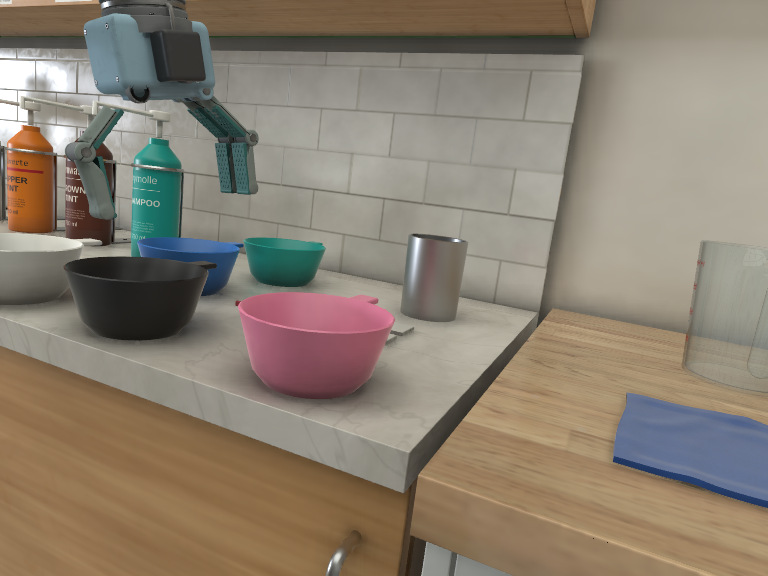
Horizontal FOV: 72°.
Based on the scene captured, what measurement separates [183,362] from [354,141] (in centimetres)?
61.6

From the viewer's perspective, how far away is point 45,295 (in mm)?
582

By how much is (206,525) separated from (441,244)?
423 mm

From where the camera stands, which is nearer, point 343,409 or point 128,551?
point 343,409

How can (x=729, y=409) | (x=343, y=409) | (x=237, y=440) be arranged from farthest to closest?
(x=729, y=409)
(x=237, y=440)
(x=343, y=409)

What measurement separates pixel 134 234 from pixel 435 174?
1.717 feet

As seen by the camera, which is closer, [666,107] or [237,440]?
[237,440]

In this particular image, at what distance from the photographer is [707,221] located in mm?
775

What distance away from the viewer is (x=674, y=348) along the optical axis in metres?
0.69

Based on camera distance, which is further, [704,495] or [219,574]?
[219,574]

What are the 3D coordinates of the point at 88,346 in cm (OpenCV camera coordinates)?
(-26.6, 5.3, 47.7)

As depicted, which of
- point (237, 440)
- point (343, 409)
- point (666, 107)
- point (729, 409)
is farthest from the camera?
point (666, 107)

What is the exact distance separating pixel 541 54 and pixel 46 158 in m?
0.94

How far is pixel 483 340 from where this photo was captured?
656mm

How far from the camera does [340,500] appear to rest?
40.7cm

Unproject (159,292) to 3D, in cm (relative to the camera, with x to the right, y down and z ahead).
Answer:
(-20.6, 0.4, 48.6)

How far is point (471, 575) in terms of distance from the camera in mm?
346

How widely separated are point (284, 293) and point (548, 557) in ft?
1.03

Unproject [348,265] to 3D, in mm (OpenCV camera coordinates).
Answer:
(-67, -43, 1004)

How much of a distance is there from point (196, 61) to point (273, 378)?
25.5 cm

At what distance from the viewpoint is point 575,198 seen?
845mm

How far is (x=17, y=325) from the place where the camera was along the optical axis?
516 mm

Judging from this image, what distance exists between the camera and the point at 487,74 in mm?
855
